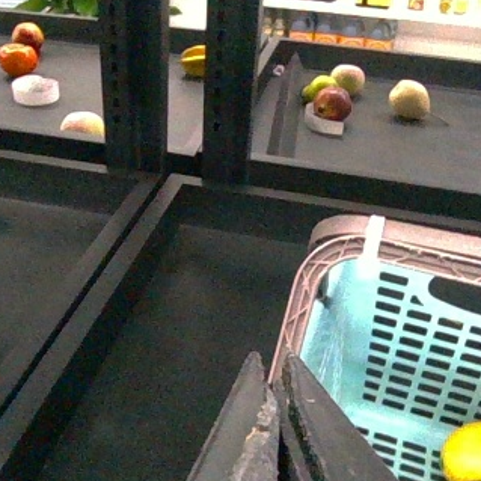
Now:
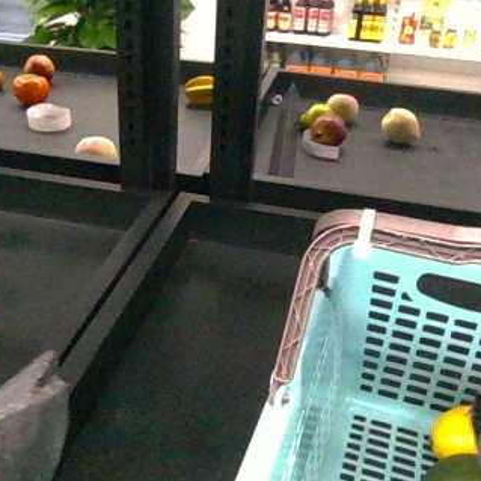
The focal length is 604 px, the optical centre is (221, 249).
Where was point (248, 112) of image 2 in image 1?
[243, 86]
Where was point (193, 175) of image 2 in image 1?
[186, 155]
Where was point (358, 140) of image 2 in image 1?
[364, 115]
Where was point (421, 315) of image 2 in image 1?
[432, 321]
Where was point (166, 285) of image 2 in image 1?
[153, 277]
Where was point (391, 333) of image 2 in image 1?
[398, 340]
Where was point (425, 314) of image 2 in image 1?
[437, 320]
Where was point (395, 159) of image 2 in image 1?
[404, 135]
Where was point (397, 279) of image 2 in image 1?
[406, 281]
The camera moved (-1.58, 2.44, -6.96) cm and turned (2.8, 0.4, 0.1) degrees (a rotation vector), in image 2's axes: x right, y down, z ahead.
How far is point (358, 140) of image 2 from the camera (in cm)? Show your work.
Match in image 1: (364, 115)
Lens distortion: small
Without the rotation = (364, 115) rotated by (-2.8, -0.4, -0.1) degrees = (358, 146)
Parallax in y = 146 - 140 = 6 px, too small to triangulate
Depth by eye: about 141.6 cm
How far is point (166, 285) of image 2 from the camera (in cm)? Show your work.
Match in image 1: (153, 277)
Lens distortion: small
Without the rotation = (153, 277) rotated by (-2.8, -0.4, -0.1) degrees = (149, 307)
Parallax in y = 307 - 285 = 22 px
Pixels from centre = 307 - 249 = 58 px
Depth = (focal length * move down - pixels from centre * move ahead) / parallax = (604 * 2.44 - 58 * (-6.96)) / 22 = (1473.76 - (-403.68)) / 22 = 1877.44 / 22 = 85.3 cm
